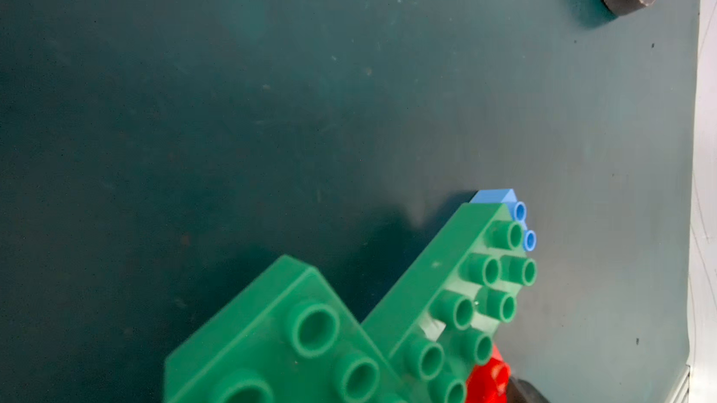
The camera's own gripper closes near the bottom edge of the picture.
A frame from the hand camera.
Question: How far must I translate sideways so my jaws align with the green brick at (460, 285), in mm?
Answer: 19 millimetres to the right.

Question: Am I supposed to move up or down in my camera frame to point at the green brick at (460, 285)?
(A) up (B) down
Answer: A

Question: what's the forward distance to the green brick at (460, 285) from the fingertips along the gripper's axis
Report lengths in mm.
Answer: 12 millimetres.

